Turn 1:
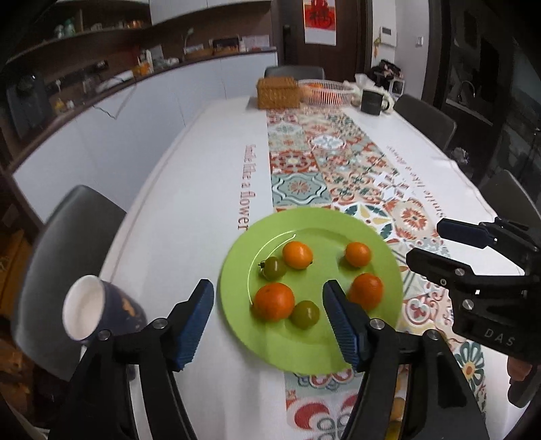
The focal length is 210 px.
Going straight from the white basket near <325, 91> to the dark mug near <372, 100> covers 0.19 metres.
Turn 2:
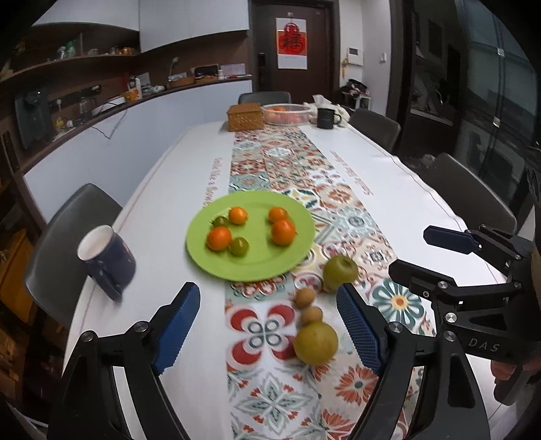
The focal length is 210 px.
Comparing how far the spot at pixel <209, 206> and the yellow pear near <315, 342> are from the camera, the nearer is the yellow pear near <315, 342>.
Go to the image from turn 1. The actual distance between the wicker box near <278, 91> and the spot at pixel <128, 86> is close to 0.91 metres.
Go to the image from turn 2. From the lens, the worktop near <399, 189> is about 0.47 metres away.
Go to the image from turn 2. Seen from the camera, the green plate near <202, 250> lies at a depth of 0.32 metres.
